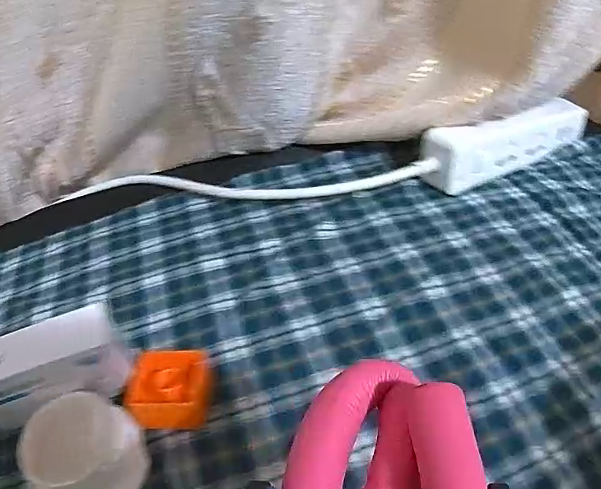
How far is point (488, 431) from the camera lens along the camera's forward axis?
0.663ft

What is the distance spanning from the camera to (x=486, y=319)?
0.259 meters

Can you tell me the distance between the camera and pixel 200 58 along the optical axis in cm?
32.4

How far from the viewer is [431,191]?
0.371 metres

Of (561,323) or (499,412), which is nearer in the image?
(499,412)

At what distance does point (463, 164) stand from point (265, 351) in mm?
202

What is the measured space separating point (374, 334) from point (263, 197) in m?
0.144

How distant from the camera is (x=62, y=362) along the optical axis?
0.188 metres

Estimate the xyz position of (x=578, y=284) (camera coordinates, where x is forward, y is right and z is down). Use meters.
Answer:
(0.276, 0.168, 0.018)

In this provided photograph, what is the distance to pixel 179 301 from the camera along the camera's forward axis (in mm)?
291

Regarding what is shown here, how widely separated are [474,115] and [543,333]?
0.585 feet

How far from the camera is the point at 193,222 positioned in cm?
35.9

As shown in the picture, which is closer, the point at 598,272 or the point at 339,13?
the point at 598,272

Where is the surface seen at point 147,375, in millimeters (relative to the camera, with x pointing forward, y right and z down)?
(219, -71, 57)

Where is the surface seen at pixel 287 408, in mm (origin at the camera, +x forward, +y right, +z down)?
(224, -7, 75)

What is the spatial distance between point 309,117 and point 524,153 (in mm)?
177

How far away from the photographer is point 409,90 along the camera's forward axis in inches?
15.61

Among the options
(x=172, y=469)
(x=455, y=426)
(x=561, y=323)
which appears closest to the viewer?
(x=455, y=426)

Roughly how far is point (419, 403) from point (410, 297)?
0.556 ft

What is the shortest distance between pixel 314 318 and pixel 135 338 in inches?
3.97

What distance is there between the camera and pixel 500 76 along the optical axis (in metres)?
0.338

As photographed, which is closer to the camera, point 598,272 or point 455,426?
point 455,426

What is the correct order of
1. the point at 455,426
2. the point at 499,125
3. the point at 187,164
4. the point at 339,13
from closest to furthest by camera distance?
1. the point at 455,426
2. the point at 339,13
3. the point at 499,125
4. the point at 187,164
